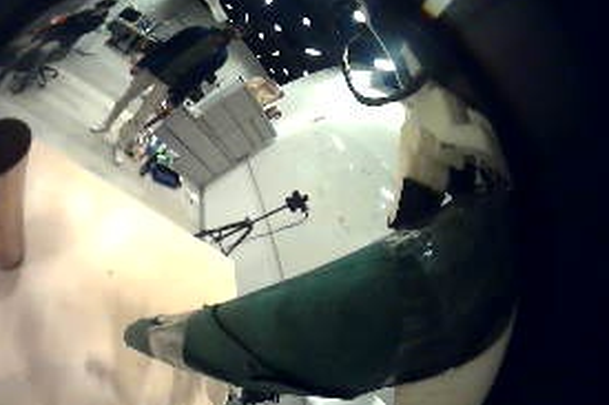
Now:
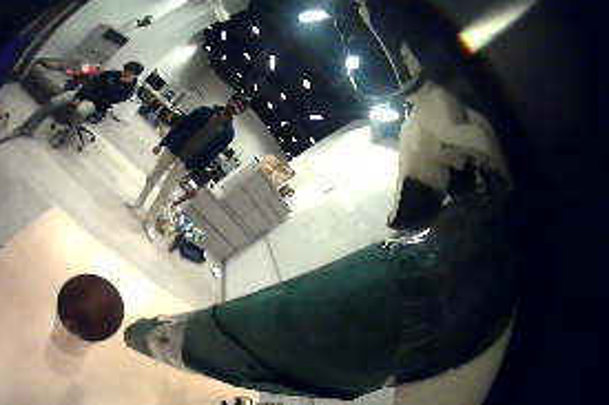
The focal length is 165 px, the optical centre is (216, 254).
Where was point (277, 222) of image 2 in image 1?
[261, 145]
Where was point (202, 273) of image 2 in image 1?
[178, 199]
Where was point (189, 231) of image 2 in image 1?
[162, 153]
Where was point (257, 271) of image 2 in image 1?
[239, 198]
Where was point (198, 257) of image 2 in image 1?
[173, 182]
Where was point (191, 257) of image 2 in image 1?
[165, 182]
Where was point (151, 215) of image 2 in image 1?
[119, 139]
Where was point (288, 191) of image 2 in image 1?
[275, 113]
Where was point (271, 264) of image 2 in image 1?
[253, 190]
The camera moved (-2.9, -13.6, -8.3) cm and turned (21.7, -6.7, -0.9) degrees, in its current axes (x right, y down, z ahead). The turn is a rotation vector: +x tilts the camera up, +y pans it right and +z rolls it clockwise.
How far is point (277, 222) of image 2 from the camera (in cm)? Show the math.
In image 1: (261, 145)
Lens distortion: too large to triangulate
Depth ~ 203.1 cm
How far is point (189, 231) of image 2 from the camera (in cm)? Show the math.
In image 1: (162, 153)
Lens distortion: too large to triangulate
Depth ~ 192.3 cm
